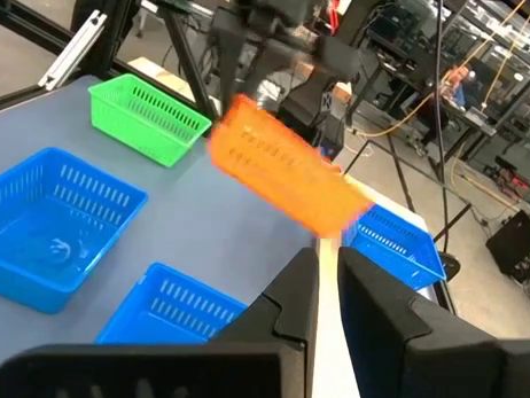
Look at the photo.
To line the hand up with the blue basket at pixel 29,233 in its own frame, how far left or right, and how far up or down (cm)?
To center the blue basket at pixel 29,233 on the tool axis, the gripper moves 27.6 centimeters to the left and 9.9 centimeters down.
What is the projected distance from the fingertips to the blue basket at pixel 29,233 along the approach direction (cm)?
Counting only the direction the gripper points, the blue basket at pixel 29,233 is ahead of the jaw tips by 23.0 centimeters.
